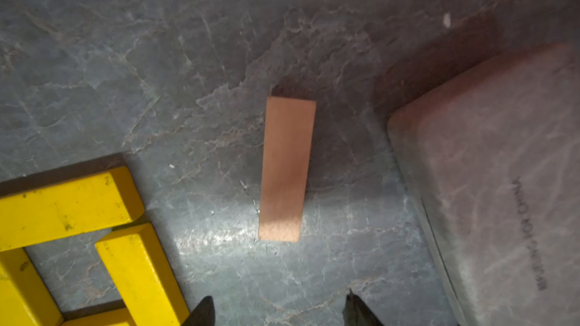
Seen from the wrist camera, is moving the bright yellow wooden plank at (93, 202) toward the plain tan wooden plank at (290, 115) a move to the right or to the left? right
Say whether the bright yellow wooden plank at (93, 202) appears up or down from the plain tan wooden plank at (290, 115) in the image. down
